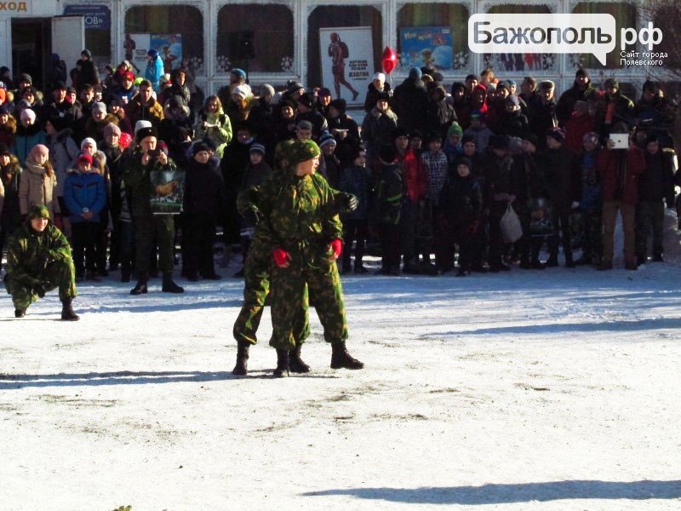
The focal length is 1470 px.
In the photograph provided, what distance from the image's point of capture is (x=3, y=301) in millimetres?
14742

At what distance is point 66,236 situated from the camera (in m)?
16.5

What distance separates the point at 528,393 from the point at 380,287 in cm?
599

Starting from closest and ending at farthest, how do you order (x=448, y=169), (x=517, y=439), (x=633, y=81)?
(x=517, y=439) < (x=448, y=169) < (x=633, y=81)

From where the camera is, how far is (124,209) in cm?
1638

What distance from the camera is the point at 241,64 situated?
24.6 meters

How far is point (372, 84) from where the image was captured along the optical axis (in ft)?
62.7

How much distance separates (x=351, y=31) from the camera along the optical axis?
81.0 feet

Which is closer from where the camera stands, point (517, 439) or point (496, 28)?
point (517, 439)

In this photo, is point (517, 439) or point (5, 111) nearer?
point (517, 439)

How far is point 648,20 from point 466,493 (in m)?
16.6

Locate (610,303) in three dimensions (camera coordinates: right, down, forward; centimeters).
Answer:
(271, 48, 1472)

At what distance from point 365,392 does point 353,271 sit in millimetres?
7241

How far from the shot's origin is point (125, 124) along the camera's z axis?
1819 cm

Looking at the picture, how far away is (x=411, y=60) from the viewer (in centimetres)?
2491

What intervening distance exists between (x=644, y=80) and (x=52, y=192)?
37.7 ft

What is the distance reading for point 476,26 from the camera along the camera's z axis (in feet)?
82.9

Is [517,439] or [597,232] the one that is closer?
[517,439]

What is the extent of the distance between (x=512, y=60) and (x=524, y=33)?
0.55 m

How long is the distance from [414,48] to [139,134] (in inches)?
402

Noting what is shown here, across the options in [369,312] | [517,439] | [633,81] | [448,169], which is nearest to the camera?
[517,439]

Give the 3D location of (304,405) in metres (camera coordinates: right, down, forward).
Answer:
(-0.23, 0.96, 9.38)

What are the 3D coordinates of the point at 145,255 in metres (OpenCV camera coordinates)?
(-2.01, 0.00, 15.17)
